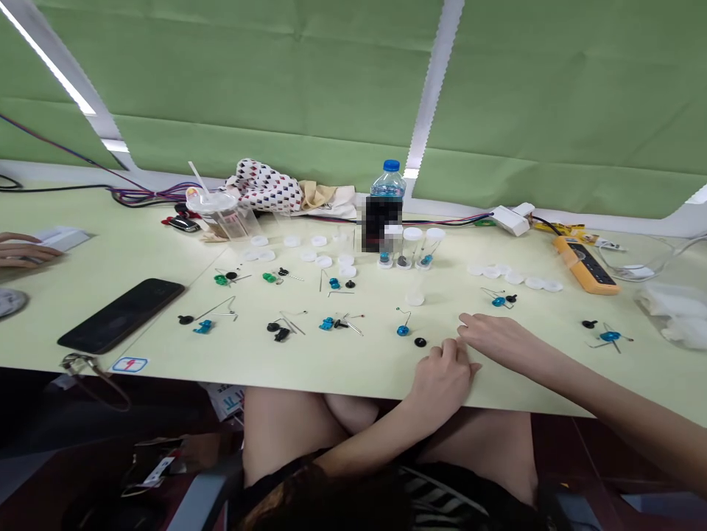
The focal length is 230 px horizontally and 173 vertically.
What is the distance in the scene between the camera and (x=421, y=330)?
391 millimetres

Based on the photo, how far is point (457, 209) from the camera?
0.62 m

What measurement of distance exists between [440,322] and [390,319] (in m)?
0.09

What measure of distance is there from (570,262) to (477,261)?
0.22 m

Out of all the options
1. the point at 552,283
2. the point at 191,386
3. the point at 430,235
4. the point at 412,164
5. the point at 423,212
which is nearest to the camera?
the point at 430,235

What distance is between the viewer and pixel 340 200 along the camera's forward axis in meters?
0.65

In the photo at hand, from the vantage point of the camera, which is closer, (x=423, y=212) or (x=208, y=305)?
(x=208, y=305)

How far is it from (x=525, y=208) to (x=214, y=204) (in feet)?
2.40

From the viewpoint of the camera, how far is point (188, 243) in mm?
586

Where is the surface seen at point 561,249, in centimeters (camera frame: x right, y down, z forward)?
(52.6, -5.3, 53.7)

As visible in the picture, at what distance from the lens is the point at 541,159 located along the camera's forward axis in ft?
1.54

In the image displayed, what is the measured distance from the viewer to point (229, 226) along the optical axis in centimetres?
56.0

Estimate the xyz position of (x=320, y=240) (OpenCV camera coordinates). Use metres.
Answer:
(-0.075, -0.078, 0.570)

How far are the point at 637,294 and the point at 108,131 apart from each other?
4.463ft

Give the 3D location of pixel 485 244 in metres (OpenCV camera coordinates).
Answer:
(0.342, -0.074, 0.569)

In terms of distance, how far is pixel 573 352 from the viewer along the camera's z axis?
14.20 inches

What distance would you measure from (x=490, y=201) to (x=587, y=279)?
0.33 metres

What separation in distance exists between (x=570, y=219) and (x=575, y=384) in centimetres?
68.1

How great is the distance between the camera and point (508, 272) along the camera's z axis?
48.9 centimetres

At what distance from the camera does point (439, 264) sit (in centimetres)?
51.6

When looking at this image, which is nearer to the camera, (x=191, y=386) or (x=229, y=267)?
(x=229, y=267)

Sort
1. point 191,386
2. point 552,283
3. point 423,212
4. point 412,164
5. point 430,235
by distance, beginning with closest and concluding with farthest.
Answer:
point 430,235 < point 552,283 < point 412,164 < point 423,212 < point 191,386

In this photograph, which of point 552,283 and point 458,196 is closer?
point 552,283
